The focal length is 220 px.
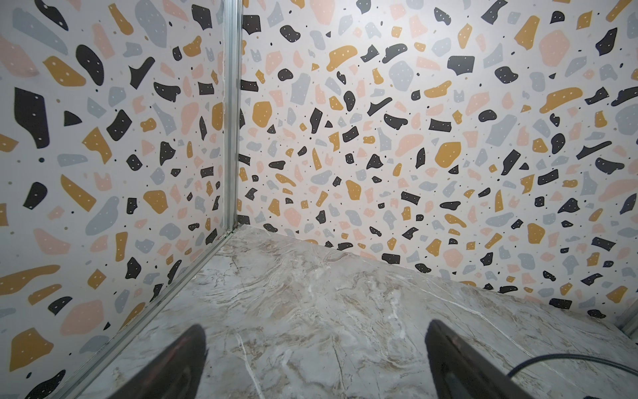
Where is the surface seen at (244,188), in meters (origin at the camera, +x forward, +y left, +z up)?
(0.704, 0.222, 0.063)

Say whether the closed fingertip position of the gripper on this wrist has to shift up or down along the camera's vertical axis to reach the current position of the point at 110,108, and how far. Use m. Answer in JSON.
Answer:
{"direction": "up", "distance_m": 0.193}

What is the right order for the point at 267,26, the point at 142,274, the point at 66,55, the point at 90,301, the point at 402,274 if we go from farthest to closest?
the point at 402,274, the point at 267,26, the point at 142,274, the point at 90,301, the point at 66,55

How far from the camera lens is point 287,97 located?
1.906 ft

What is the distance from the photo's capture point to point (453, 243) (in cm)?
65.4

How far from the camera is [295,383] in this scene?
357 mm

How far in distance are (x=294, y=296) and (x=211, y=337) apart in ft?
0.588

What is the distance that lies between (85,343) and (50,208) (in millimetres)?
220

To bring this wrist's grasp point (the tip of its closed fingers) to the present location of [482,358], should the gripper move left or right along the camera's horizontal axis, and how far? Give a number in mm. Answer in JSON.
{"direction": "right", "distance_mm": 54}

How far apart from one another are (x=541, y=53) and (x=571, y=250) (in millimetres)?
479

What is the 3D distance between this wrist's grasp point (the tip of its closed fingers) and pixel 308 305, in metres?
0.426

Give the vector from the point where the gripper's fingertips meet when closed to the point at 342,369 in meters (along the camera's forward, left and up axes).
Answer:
(0.294, -0.050, -0.207)

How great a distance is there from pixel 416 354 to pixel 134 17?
721 millimetres

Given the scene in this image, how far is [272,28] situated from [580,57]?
66.1cm

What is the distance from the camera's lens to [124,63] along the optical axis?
337mm

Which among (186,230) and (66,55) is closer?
(66,55)

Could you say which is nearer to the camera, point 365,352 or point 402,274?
point 365,352

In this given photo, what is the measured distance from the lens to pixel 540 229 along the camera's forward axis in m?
0.596

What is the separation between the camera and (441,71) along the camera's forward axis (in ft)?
1.674

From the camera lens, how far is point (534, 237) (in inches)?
23.85

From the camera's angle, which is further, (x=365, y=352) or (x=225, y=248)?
(x=225, y=248)

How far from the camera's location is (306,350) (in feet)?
1.332

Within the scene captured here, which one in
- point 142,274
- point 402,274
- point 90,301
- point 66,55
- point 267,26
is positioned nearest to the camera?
point 66,55

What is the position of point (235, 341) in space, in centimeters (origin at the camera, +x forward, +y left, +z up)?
(39.8, 14.1, -21.8)

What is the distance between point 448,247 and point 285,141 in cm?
55.9

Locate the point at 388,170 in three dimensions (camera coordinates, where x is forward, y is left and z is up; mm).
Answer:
(613, -203, 101)

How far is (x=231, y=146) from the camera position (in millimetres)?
631
